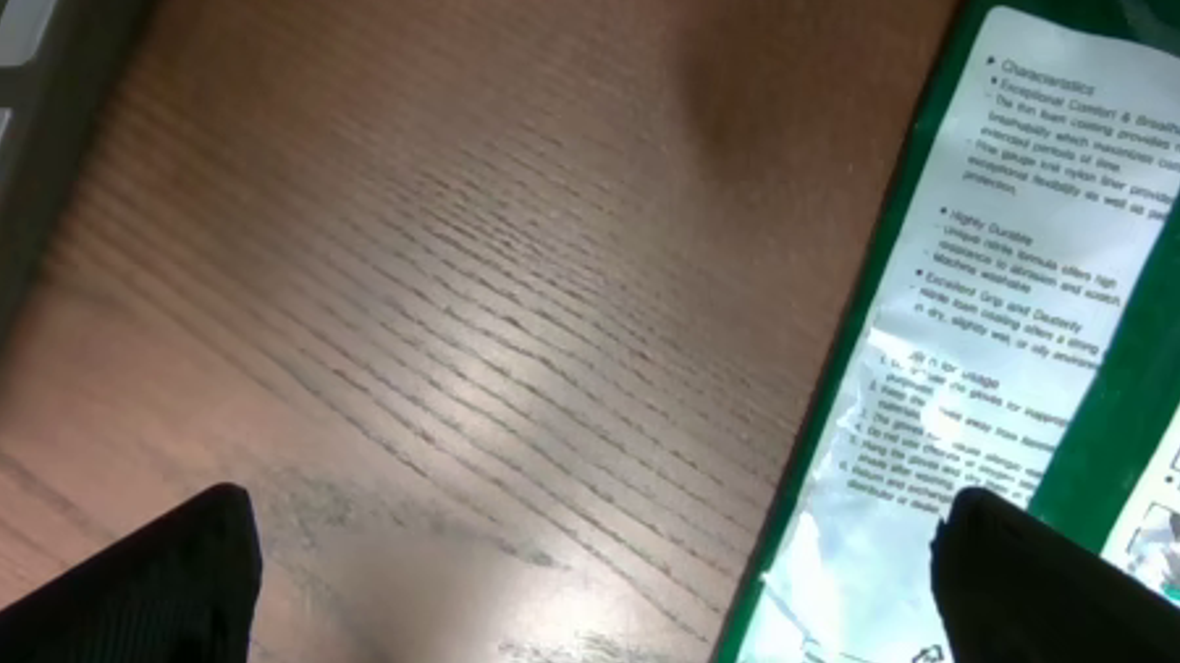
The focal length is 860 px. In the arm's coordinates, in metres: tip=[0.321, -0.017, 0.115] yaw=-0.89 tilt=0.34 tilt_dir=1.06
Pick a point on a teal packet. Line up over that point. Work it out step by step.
Teal packet: pixel (1144, 250)
Spot straight below the gripper: (647, 301)
Error right in the image ≈ 0.108 m
Error up in the image ≈ 0.019 m
Image right, in the arm's axes = (cos(yaw), sin(yaw)) = (cos(-0.89), sin(-0.89)) = (0.629, -0.777)
Image up, in the arm's axes = (-sin(yaw), cos(yaw)) = (0.777, 0.629)
Move = error right × image right + error up × image up = 0.108 × (0.629, -0.777) + 0.019 × (0.777, 0.629) = (0.083, -0.072) m
New position = tip + move = (0.321, -0.017) + (0.083, -0.072) = (0.404, -0.089) m
Distance to move = √(0.083² + (-0.072)²) = 0.110 m
Lined up before moving (within 0.02 m)? 0.110 ≥ 0.02, so no
